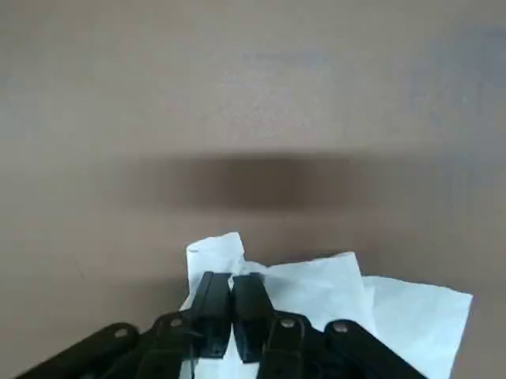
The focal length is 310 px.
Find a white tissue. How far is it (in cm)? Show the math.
Position in the image: (417, 319)
Opposite edges: (187, 257), (461, 335)
Apparent span = √((461 − 187)² + (335 − 257)²) = 285 px
True span ≈ 15.5 cm
Depth = focal length × true span ÷ apparent span = 310 × 15.5 ÷ 285 = 16.9 cm
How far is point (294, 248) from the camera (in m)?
0.166
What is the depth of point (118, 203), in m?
0.170
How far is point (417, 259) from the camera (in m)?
0.161
